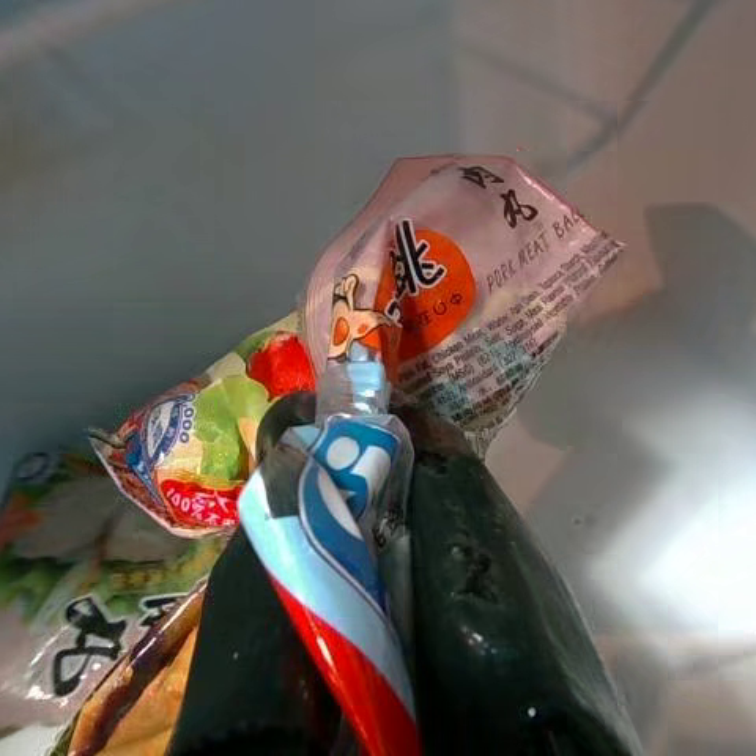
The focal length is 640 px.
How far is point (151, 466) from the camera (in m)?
0.122
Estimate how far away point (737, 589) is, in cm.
18.2
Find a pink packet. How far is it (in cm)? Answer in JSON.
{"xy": [463, 252], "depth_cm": 10.4}
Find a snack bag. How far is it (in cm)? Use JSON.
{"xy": [180, 455], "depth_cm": 11.8}
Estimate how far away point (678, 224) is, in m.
0.208
